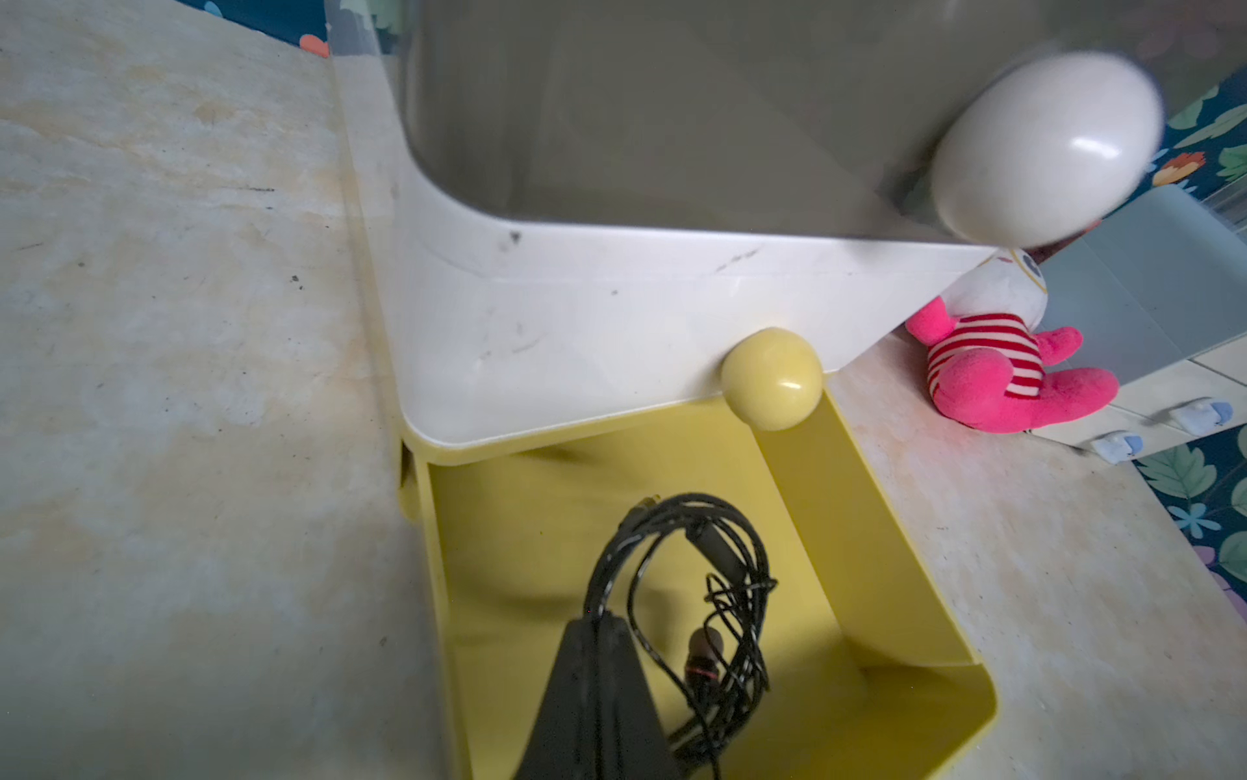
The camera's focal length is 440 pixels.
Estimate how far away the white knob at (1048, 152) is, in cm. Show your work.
Actual size ≈ 2.7 cm
Edge pixels: (1001, 79), (1092, 221)
Size in the image = √((1092 − 1001)² + (221 − 79)²) = 169 px
Distance from the camera = focal length × actual size ÷ size in the image = 440 × 2.7 ÷ 169 = 7.0 cm
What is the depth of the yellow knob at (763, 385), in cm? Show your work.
Actual size ≈ 2.8 cm
Edge pixels: (730, 408), (815, 352)
Size in the image = √((815 − 730)² + (408 − 352)²) = 102 px
Distance from the camera = focal length × actual size ÷ size in the image = 440 × 2.8 ÷ 102 = 12.1 cm
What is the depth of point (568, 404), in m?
0.122
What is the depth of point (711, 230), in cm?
8.3
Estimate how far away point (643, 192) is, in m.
0.070
